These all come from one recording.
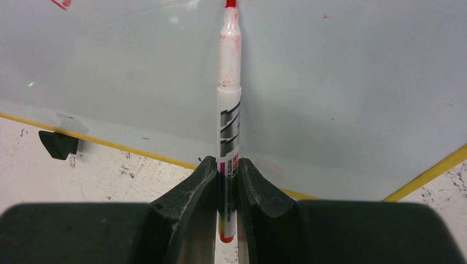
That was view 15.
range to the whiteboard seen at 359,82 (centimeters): 9.4
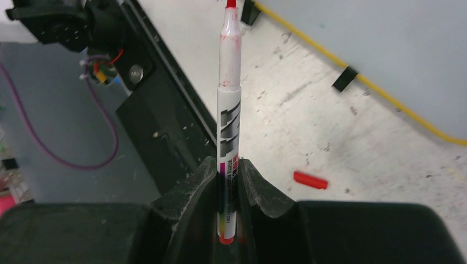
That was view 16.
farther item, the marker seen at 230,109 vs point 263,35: point 263,35
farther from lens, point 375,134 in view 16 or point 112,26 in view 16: point 112,26 in view 16
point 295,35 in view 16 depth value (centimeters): 29.7
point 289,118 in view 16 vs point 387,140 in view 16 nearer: point 387,140 in view 16
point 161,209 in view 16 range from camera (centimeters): 6.6
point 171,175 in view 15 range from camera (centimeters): 22.6
